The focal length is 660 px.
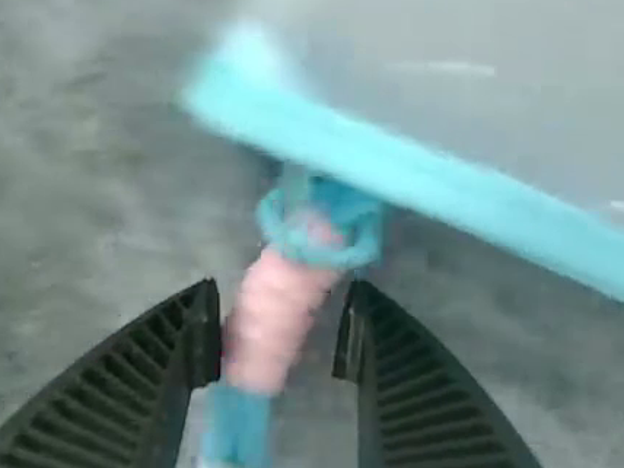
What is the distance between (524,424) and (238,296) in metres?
0.07

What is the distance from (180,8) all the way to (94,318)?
69mm

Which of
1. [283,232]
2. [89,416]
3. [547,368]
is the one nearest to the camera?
[89,416]

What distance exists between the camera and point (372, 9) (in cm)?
12.8

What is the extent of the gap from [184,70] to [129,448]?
0.08m

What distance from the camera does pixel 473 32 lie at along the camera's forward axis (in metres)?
0.13

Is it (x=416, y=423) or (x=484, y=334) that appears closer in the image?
(x=416, y=423)

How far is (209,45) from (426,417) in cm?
8.2

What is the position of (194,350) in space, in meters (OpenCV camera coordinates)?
(-0.021, 0.021, 0.117)

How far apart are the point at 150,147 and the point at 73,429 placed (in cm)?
6.4

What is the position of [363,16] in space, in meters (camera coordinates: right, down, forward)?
(0.010, -0.043, 0.129)

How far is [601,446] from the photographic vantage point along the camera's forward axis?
14.8 centimetres

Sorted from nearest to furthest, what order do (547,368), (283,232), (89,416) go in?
(89,416) < (283,232) < (547,368)

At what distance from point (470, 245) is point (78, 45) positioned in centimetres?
9.1

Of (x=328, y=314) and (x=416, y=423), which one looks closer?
(x=416, y=423)

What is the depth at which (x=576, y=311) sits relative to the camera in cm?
14.1

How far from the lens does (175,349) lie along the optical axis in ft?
0.36

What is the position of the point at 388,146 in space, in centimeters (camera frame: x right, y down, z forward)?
(1.3, -1.5, 10.9)

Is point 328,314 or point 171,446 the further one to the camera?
point 328,314

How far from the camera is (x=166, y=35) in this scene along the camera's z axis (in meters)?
0.13

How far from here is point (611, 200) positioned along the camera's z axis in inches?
5.36

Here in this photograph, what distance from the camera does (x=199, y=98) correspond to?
11.1 centimetres

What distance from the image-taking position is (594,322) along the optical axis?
0.14 m
